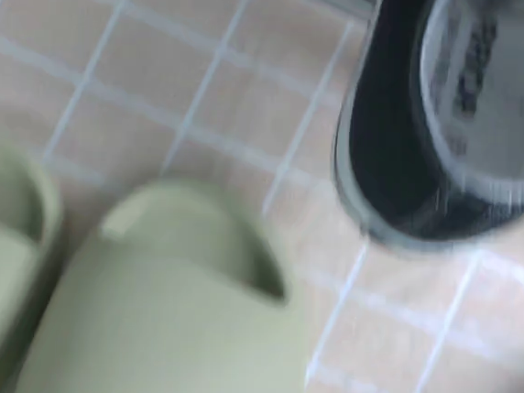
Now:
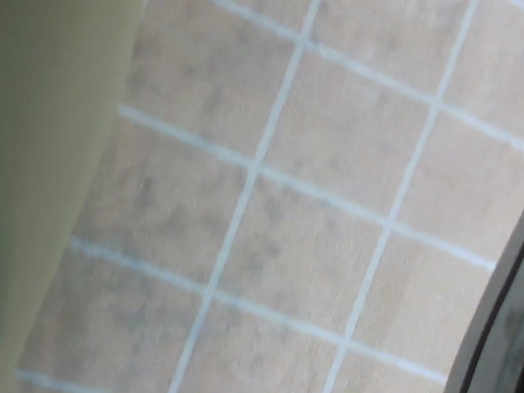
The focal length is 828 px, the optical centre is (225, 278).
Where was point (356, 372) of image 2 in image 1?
out of view
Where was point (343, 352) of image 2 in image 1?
out of view
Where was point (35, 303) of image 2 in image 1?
out of view
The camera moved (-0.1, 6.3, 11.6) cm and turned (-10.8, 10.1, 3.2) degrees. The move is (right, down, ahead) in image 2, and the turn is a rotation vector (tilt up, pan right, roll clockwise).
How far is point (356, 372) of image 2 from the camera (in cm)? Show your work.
Same point in image 1: out of view, so can't triangulate
Depth by eye ~ 27.3 cm
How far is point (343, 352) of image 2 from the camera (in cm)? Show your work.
Same point in image 1: out of view, so can't triangulate
Depth by eye ~ 27.1 cm
